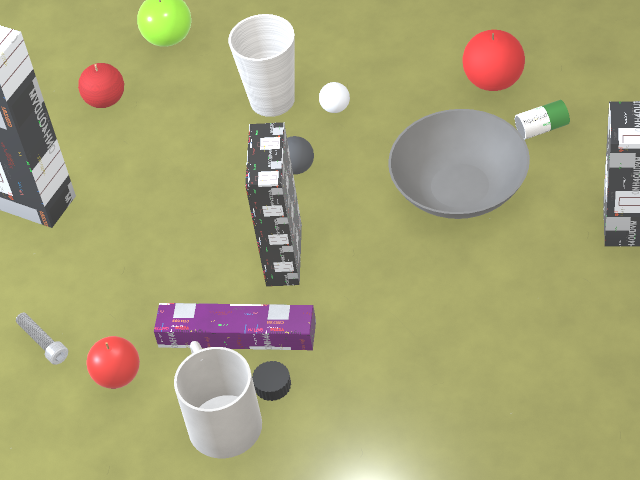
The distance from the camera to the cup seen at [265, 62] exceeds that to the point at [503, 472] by 28 cm.
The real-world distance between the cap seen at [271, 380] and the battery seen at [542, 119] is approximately 49 cm.
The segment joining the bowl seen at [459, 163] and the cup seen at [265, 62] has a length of 27 cm.
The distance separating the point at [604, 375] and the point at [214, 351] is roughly 43 cm.
